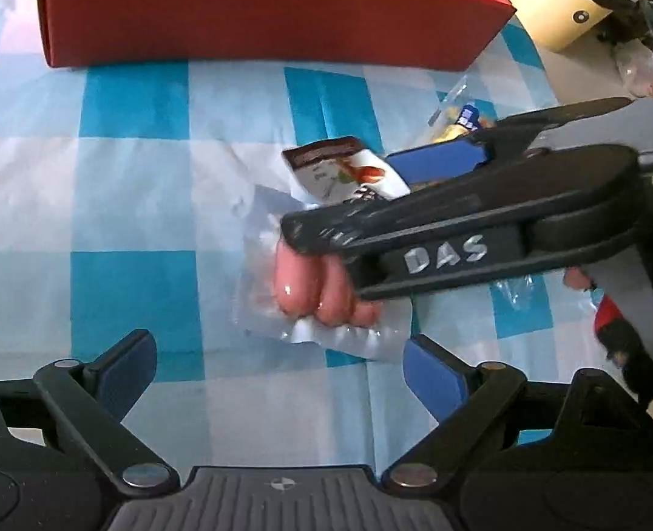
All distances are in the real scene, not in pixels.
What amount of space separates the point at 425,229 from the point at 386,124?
159 millimetres

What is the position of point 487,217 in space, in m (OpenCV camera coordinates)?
(0.040, -0.011, 0.107)

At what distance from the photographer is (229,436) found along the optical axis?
0.584ft

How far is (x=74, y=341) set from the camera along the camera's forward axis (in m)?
0.160

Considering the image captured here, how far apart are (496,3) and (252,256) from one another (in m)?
0.221

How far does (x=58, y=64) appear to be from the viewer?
0.594 ft

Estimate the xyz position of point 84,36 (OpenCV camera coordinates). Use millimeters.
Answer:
(-113, -107, 172)

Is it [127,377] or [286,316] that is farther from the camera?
[286,316]

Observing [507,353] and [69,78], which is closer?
[69,78]

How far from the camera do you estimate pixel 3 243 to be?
6.16 inches

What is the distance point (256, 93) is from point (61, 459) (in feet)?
0.693

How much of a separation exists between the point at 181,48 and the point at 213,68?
23mm

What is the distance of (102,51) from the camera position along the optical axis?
0.187 metres

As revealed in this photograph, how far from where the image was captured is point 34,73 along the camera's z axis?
0.180 meters

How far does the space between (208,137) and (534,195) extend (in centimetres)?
15.9

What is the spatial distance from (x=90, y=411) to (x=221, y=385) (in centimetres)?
10.8

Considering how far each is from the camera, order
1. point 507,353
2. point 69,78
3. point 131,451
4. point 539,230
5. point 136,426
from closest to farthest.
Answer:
point 131,451 < point 539,230 < point 136,426 < point 69,78 < point 507,353

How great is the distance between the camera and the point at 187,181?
199mm

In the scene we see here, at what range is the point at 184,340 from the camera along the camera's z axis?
18.0 cm

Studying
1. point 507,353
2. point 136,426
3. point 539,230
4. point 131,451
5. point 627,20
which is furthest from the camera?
point 627,20

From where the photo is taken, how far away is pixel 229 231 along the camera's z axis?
0.660 ft

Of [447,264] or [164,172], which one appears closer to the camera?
[447,264]

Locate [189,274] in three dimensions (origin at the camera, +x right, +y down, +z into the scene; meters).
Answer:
(-0.059, 0.004, 0.188)
